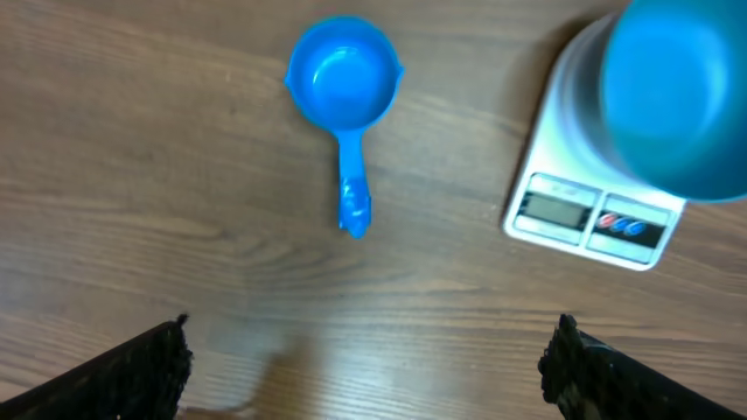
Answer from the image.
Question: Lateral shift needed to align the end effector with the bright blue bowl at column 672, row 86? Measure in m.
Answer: right by 0.256 m

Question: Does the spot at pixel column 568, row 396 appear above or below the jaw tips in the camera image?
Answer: below

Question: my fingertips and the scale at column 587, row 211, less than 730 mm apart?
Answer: yes

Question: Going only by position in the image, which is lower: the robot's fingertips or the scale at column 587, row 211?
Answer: the robot's fingertips

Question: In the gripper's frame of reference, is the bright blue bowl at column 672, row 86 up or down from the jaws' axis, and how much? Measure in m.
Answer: up by 0.026 m

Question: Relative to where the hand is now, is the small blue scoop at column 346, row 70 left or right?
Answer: left

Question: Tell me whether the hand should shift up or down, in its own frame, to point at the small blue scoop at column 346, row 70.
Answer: up

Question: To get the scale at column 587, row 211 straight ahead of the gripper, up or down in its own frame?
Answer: down

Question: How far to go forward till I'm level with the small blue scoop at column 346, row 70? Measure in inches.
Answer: ~11.3 in

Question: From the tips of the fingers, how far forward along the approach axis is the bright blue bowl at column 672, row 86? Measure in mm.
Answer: ~266 mm

